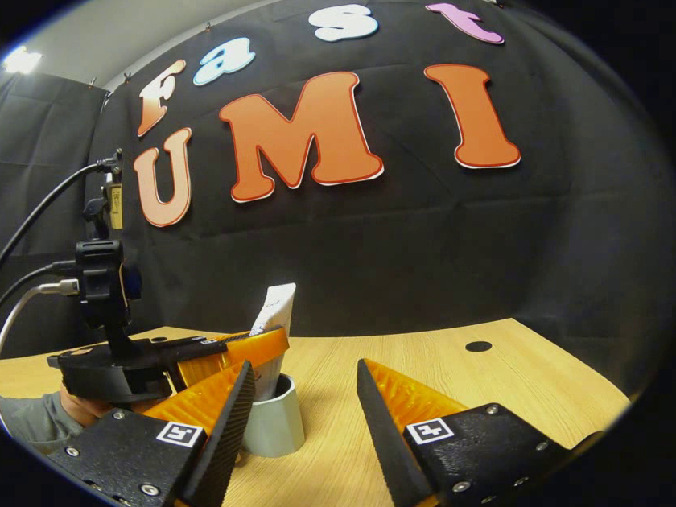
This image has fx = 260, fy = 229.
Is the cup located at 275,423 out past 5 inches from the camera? Yes
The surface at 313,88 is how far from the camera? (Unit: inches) 19.1 inches.
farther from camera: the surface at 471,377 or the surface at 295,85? The surface at 295,85, it's more distant.
